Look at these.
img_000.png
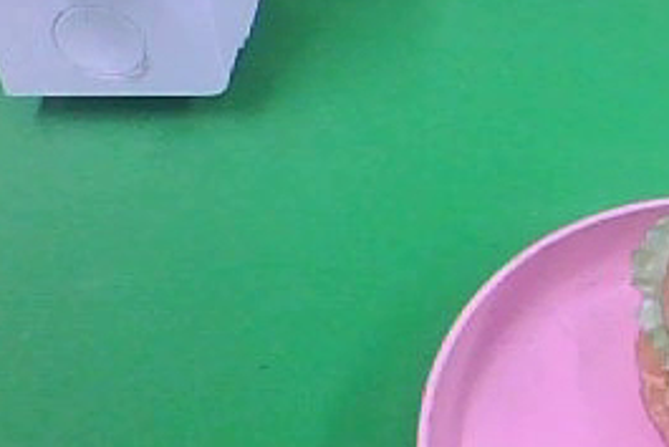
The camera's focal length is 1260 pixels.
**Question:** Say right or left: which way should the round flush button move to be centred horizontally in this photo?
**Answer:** right

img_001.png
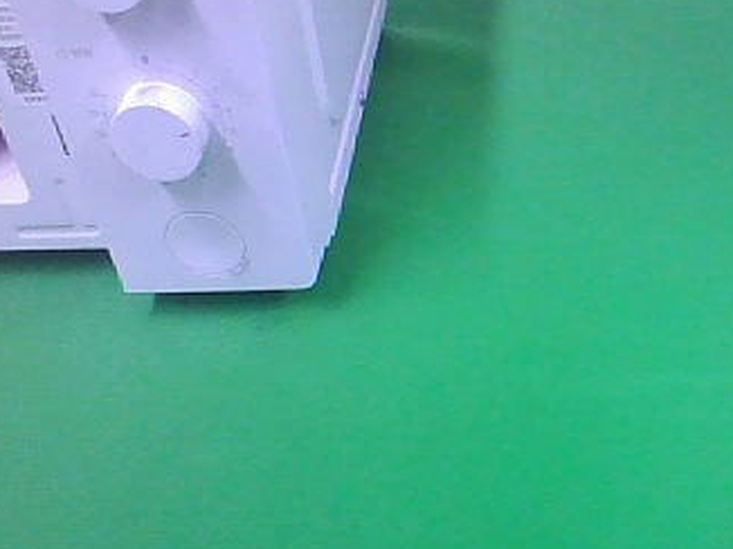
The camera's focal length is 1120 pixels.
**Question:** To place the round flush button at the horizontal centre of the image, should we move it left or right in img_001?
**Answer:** right

